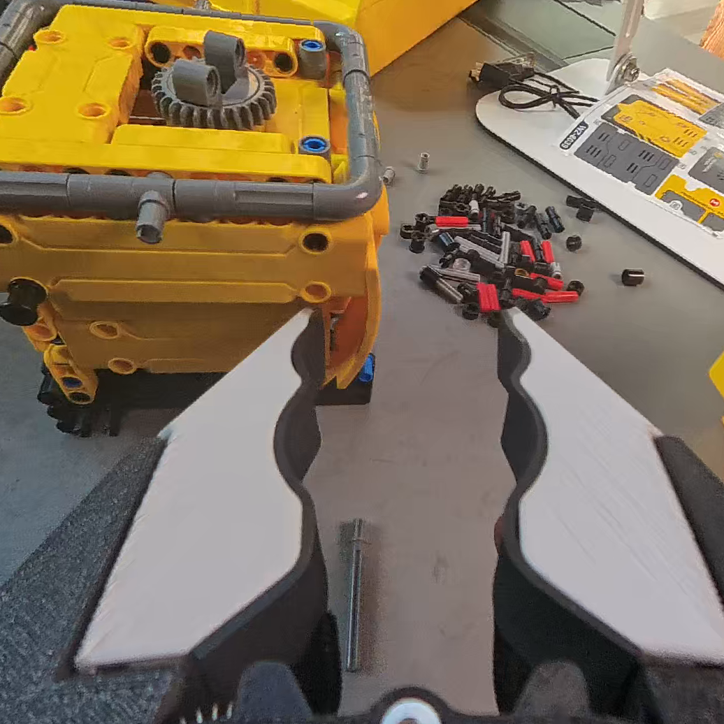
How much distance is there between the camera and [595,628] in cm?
6.2

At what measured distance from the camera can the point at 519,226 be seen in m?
0.284

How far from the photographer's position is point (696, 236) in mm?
285

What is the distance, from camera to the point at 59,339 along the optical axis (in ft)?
0.534

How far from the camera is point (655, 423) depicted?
21.6 centimetres

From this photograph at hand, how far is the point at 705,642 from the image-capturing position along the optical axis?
5.9cm

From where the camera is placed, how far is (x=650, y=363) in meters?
0.235

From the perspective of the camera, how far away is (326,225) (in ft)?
0.422

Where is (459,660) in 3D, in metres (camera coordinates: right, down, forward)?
(0.030, 0.087, 0.161)

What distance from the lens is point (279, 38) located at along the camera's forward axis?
0.161m
